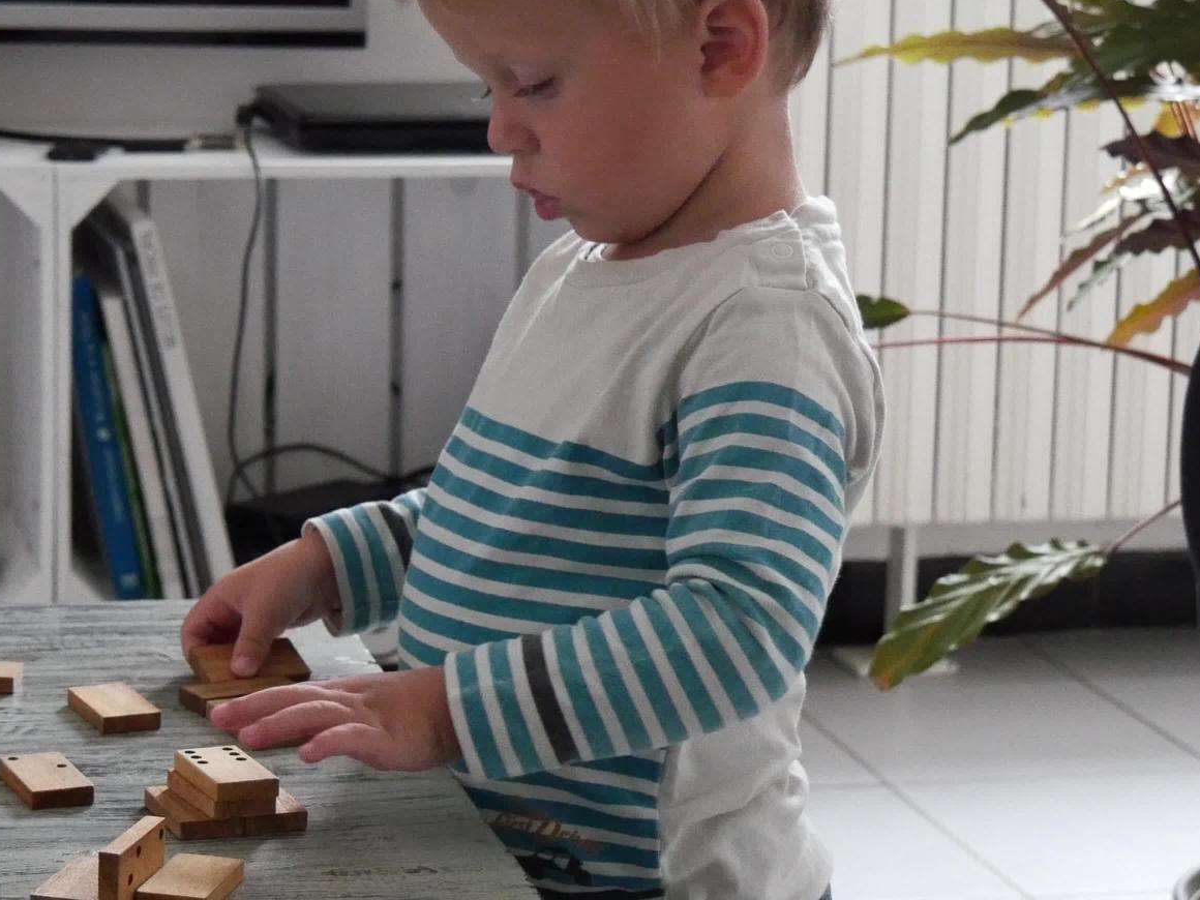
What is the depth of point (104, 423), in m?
2.19
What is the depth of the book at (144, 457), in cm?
219.3
